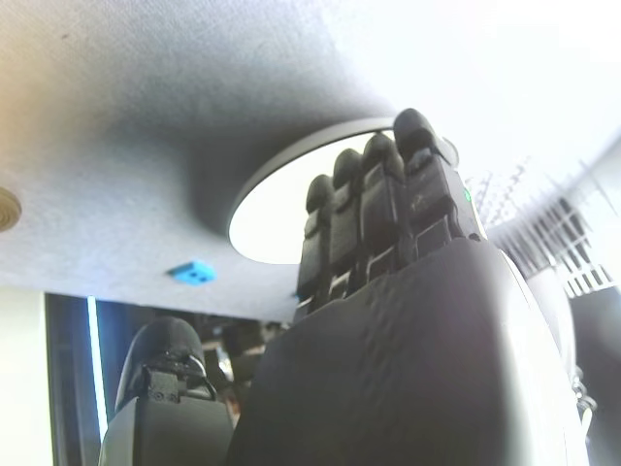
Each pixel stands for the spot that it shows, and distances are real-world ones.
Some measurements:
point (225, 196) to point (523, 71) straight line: 230 millimeters
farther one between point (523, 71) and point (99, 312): Point (99, 312)
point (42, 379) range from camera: 425 millimeters
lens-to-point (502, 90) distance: 235 millimeters
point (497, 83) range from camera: 224 millimeters
